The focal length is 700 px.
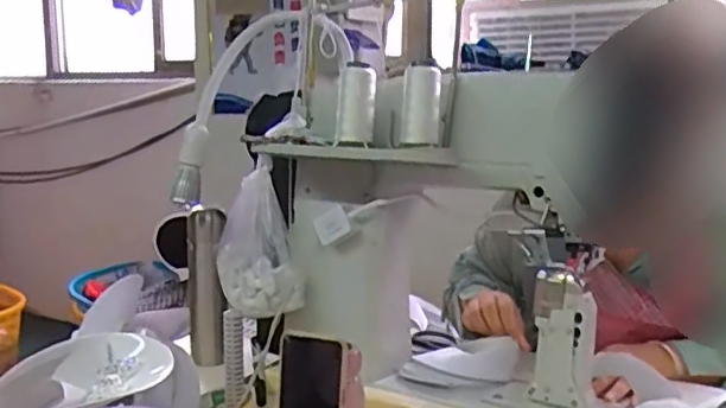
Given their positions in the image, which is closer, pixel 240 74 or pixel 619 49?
pixel 619 49

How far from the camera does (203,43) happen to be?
90.25 inches

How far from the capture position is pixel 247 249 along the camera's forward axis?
0.999m

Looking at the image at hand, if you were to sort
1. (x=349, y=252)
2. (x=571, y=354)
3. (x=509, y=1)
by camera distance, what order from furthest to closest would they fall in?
(x=509, y=1), (x=349, y=252), (x=571, y=354)

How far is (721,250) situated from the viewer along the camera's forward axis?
1.162 m

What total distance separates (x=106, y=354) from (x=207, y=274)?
452mm

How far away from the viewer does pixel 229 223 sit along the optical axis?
39.94 inches

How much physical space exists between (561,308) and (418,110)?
31.3 centimetres

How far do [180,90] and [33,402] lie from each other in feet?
7.157

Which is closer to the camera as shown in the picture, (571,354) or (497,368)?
(571,354)

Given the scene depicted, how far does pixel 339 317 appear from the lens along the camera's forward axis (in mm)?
997

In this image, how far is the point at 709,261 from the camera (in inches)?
45.43

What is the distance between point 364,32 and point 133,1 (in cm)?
96.5

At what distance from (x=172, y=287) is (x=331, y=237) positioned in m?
1.354

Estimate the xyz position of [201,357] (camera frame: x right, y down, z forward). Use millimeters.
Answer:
(-249, 236, 1074)

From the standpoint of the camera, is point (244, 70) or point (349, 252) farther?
point (244, 70)

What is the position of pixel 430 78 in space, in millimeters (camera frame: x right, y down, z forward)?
(80, -149, 833)

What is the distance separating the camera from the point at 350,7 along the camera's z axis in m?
2.018

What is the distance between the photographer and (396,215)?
973 millimetres

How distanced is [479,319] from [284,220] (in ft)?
1.076

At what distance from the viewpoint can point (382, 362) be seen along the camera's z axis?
1.013m

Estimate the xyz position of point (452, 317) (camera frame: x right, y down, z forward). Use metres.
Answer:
(0.162, 0.204, 1.259)

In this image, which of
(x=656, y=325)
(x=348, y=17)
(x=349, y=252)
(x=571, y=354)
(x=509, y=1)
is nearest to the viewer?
(x=571, y=354)
